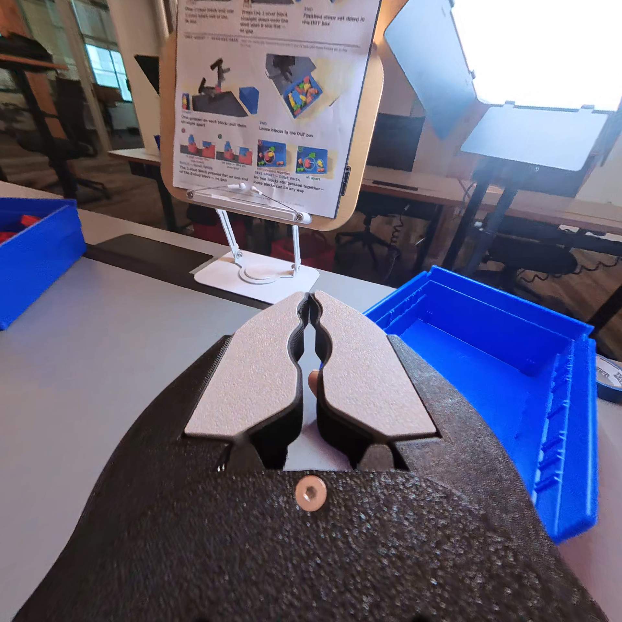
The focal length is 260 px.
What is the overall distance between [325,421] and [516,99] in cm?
58.7

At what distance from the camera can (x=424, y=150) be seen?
2309mm

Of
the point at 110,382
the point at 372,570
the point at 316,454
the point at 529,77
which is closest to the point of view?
the point at 372,570

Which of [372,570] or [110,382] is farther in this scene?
[110,382]

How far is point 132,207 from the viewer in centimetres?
295.0

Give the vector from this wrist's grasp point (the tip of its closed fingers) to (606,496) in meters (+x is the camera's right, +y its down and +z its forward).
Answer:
(0.311, 0.203, 0.129)

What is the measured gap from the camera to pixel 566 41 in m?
0.292

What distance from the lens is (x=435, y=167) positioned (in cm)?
228.1

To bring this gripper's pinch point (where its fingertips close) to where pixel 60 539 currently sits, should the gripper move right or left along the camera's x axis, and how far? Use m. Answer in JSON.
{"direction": "left", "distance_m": 0.194}

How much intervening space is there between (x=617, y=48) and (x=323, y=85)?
318mm

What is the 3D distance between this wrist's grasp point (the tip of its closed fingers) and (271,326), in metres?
0.048

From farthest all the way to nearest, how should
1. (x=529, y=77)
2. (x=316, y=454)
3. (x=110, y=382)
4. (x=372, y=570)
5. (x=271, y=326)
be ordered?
(x=529, y=77)
(x=110, y=382)
(x=316, y=454)
(x=271, y=326)
(x=372, y=570)

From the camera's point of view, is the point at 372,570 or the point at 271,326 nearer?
the point at 372,570

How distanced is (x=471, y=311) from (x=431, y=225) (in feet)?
4.951

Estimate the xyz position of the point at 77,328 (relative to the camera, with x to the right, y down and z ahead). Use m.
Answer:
(-0.342, 0.026, 0.382)

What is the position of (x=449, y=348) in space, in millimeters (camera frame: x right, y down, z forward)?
(225, 61, 424)

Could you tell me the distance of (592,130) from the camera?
0.360 m

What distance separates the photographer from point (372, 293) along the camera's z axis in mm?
541

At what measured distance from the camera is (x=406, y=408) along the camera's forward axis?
0.070 metres

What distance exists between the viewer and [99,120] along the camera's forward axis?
4.492 m

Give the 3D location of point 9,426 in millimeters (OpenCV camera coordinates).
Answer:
(-307, 118, 266)

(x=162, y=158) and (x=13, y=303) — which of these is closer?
(x=13, y=303)

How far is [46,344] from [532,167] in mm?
804

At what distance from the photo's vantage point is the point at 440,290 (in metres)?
0.437

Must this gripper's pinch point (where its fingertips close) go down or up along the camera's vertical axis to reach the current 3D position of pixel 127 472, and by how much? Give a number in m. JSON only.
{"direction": "down", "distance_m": 0.043}

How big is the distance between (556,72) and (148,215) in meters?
3.272

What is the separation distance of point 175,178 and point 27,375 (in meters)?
0.343
